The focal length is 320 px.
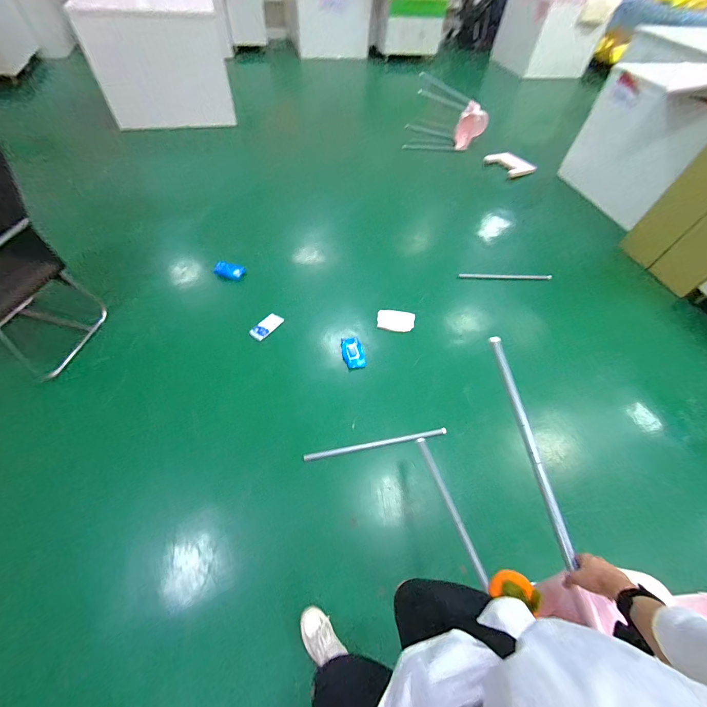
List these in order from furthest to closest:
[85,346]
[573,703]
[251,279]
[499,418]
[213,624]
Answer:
[251,279] > [85,346] > [499,418] > [213,624] > [573,703]

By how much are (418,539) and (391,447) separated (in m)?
0.423

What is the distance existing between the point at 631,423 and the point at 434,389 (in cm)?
124.7

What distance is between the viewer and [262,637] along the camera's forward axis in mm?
1316

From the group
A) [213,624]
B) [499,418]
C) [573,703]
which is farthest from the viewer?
[499,418]

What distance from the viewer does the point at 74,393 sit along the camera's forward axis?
172.9 centimetres

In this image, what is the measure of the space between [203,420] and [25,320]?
3.604ft

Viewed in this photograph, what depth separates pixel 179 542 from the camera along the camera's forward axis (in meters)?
1.302

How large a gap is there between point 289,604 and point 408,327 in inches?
62.39

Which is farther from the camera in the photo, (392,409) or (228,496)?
(392,409)

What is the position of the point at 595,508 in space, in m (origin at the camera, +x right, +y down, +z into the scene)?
(1.411, 0.900, 1.837)

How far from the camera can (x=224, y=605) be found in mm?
1304

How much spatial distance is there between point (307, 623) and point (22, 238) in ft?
6.954

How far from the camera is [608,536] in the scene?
1.851 metres

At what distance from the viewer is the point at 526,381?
2.059 m

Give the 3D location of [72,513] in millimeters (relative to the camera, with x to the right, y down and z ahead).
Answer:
(-1054, 600, 1182)

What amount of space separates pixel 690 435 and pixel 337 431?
6.481ft

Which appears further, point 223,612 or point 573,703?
point 223,612

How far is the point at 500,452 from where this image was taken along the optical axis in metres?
1.646

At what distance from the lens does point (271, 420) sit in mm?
1674

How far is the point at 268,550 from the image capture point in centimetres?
145.5

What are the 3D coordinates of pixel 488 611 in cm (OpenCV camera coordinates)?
(20.8, 39.9, 48.9)

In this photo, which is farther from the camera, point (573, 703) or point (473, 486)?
point (473, 486)
